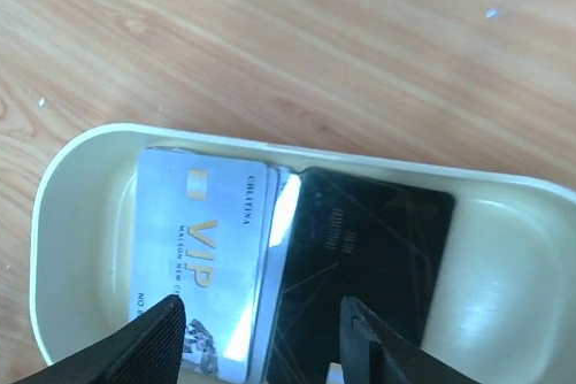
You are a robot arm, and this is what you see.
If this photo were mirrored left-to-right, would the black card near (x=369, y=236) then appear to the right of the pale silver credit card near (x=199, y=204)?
no
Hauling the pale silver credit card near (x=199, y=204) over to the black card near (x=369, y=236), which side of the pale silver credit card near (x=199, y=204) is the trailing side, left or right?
left
